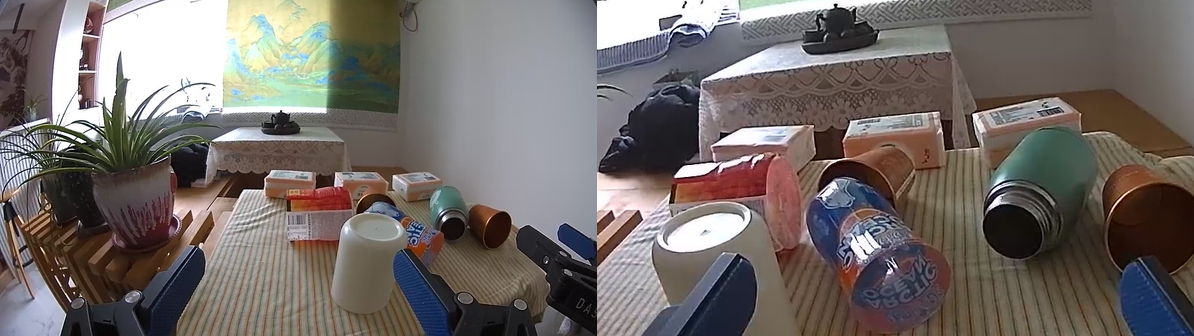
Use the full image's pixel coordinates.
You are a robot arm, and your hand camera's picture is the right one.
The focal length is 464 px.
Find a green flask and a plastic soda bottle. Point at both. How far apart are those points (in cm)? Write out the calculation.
Green flask: pixel (1034, 195), depth ≈ 31.4 cm
Plastic soda bottle: pixel (881, 258), depth ≈ 25.8 cm
Offset in the image plane ≈ 10.3 cm
Depth offset = 31.4 - 25.8 = 5.6 cm
Straight-line distance = √(offset in the image plane² + depth offset²) = √(10.3² + 5.6²) = 11.7 cm
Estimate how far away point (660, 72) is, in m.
1.855
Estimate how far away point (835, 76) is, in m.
1.182
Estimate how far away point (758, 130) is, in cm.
56.5
